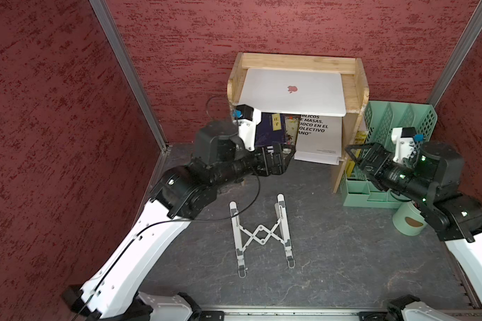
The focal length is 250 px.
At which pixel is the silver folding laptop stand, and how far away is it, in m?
(261, 234), 0.880 m
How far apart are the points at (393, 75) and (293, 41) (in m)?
0.421
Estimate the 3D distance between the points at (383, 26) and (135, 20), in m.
0.822
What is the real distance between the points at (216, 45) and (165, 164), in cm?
58.1
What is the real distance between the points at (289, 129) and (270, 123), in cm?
7.6
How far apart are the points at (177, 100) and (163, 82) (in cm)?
9.4
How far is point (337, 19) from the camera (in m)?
0.826
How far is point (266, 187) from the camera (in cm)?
108.4
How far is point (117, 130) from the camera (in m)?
0.909
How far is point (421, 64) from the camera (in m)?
0.956
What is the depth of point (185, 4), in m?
0.797
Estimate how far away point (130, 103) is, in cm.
99.8
